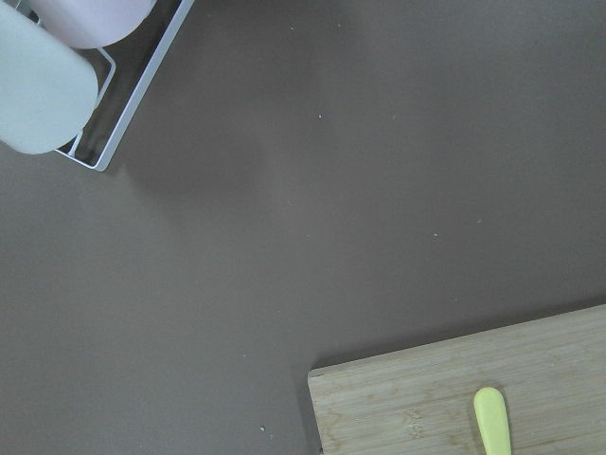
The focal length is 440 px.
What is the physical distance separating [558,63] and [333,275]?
25.0 cm

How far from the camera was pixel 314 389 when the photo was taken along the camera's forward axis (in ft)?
1.126

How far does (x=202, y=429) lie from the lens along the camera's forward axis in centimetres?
36.1

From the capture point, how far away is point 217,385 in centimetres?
36.2

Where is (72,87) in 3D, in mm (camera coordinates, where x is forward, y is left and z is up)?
(272, 143, 88)

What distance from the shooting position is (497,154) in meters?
0.355

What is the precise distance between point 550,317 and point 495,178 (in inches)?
4.49

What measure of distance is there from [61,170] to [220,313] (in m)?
0.186

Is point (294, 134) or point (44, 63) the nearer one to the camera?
point (44, 63)

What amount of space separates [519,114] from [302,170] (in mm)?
181

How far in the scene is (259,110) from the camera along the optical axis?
37.1 cm

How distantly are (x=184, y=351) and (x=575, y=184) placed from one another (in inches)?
13.55

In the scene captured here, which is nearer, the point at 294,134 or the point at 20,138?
the point at 20,138

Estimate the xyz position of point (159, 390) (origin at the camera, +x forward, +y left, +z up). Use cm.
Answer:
(36.5, 11.9, -13.3)

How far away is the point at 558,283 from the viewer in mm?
346

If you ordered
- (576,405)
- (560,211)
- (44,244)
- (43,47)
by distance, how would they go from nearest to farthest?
(43,47), (576,405), (560,211), (44,244)

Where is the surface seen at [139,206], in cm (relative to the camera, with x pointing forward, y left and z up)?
(37.4, 13.9, 2.0)

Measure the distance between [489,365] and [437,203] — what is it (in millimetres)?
130

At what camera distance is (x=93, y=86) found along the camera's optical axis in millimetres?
287

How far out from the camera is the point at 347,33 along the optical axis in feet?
1.211

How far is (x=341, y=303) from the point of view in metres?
0.358

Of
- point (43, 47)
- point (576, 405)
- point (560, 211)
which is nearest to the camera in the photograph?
point (43, 47)

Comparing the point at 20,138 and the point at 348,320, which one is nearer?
the point at 20,138
